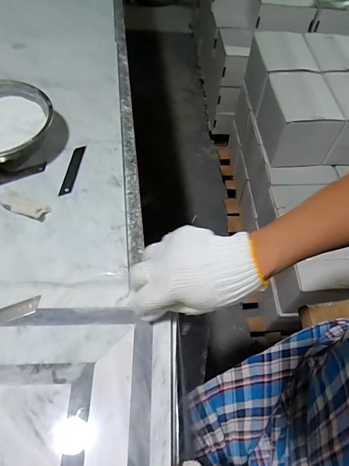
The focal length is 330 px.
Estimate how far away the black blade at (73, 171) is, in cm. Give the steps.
Edge pixels: (81, 146), (64, 195)
True span ≈ 7.9 cm
Apparent span = √((81 - 64)² + (195 - 146)²) = 52 px
Depth = focal length × true span / apparent span = 330 × 7.9 / 52 = 50.1 cm
